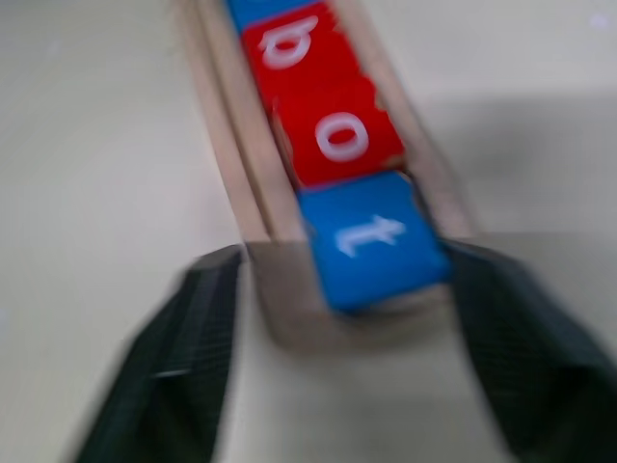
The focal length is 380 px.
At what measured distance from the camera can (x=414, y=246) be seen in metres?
0.09

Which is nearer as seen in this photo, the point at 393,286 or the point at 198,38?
the point at 393,286

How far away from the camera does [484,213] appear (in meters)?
0.11

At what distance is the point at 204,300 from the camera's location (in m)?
0.07

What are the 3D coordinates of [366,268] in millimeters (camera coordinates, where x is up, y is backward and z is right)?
(-9, -91, 15)

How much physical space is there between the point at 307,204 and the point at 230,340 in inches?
1.57

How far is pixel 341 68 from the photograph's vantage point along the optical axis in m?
0.11

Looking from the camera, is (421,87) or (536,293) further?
(421,87)

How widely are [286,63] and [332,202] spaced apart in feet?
0.16

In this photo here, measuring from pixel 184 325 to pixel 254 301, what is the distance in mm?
37

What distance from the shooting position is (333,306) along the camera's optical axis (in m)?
0.09

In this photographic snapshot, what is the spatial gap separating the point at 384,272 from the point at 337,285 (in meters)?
0.01

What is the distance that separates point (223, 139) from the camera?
0.12 m

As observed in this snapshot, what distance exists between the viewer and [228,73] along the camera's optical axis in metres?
0.13

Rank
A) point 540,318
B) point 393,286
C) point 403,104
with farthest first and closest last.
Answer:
point 403,104 > point 393,286 > point 540,318

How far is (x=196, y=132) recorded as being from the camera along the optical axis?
12.2cm

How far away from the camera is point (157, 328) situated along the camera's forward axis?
0.07 m

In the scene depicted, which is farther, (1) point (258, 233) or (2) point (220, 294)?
(1) point (258, 233)

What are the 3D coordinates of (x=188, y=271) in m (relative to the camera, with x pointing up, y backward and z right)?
(-0.010, -0.089, -0.027)

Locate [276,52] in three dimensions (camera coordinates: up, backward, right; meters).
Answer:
(0.055, -0.117, -0.009)

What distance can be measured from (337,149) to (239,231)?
3.6 centimetres

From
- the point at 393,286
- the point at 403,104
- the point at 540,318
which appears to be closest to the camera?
the point at 540,318

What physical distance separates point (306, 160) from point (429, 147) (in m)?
0.04
